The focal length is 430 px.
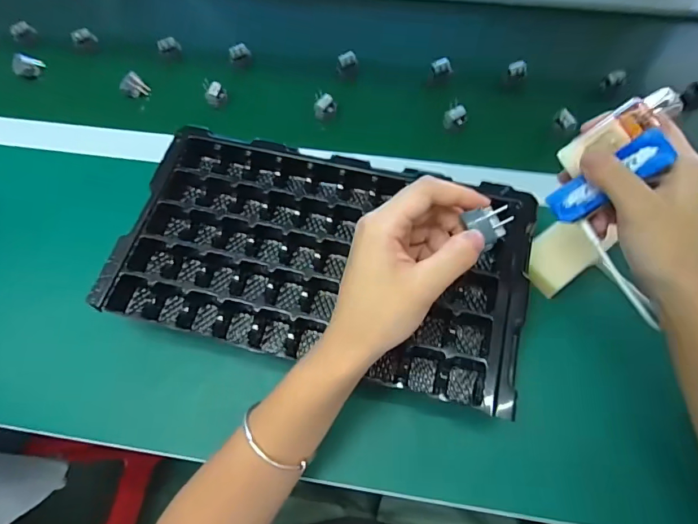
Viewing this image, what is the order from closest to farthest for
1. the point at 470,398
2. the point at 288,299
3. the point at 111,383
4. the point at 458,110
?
the point at 470,398 < the point at 288,299 < the point at 458,110 < the point at 111,383

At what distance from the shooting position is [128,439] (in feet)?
1.871

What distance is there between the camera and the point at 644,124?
0.267m

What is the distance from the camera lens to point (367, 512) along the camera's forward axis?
0.514m

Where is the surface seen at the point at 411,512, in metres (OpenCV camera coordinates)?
(0.073, 0.291, 0.490)

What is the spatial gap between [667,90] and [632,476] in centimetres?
29.2

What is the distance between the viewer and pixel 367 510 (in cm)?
51.8

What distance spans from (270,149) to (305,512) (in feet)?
1.312

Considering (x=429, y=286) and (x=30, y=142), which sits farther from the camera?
(x=30, y=142)

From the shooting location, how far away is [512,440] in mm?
375

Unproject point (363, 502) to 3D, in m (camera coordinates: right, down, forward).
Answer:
(0.018, 0.295, 0.521)

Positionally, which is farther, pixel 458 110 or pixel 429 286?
pixel 458 110

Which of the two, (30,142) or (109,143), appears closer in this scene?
(30,142)

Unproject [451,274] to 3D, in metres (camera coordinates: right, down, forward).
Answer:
(0.062, 0.008, 0.255)

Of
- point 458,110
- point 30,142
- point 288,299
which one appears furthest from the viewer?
point 30,142

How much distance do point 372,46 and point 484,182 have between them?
2.001 ft

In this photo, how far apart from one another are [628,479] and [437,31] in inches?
32.31

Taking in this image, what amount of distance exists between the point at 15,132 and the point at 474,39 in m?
0.800

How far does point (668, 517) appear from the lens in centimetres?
31.7

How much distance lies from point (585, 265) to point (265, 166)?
0.318 metres

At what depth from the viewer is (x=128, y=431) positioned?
566mm

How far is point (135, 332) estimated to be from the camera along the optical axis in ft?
1.880

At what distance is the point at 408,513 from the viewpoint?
490 mm
